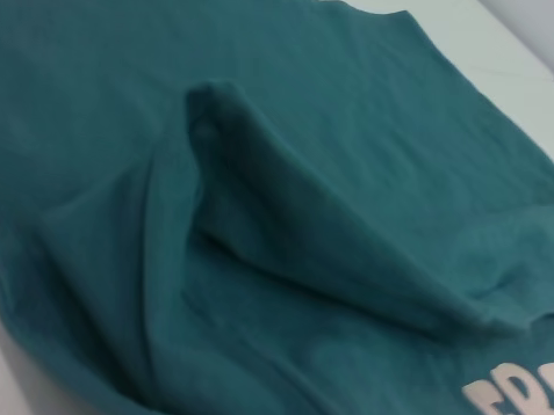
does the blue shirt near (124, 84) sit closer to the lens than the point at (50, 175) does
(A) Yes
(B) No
(B)
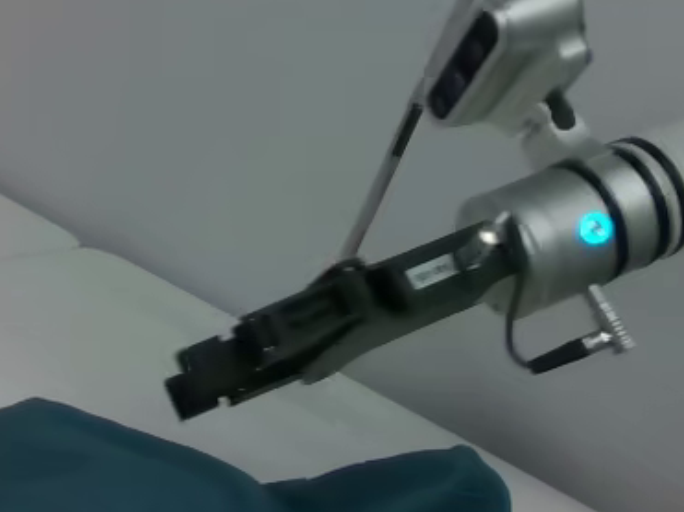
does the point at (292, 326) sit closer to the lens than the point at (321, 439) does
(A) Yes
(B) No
(A)
